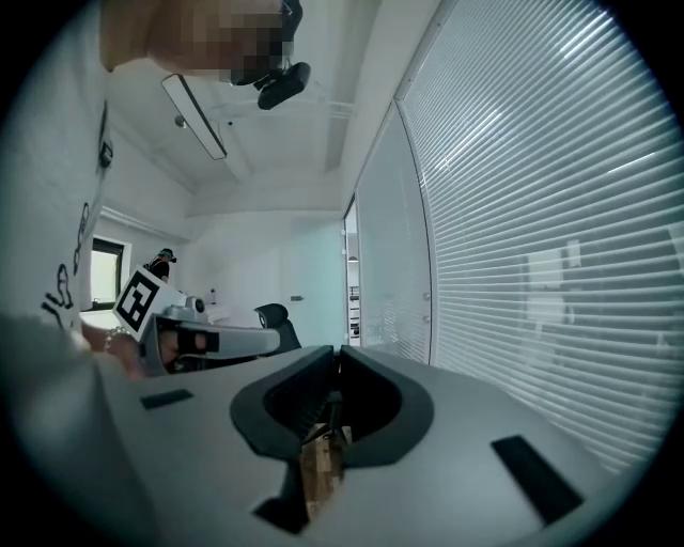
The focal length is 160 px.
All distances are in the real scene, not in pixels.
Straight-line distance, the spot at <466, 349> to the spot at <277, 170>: 3.68 m.
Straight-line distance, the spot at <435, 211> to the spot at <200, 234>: 3.60 m.
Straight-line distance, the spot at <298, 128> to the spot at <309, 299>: 2.74 m.
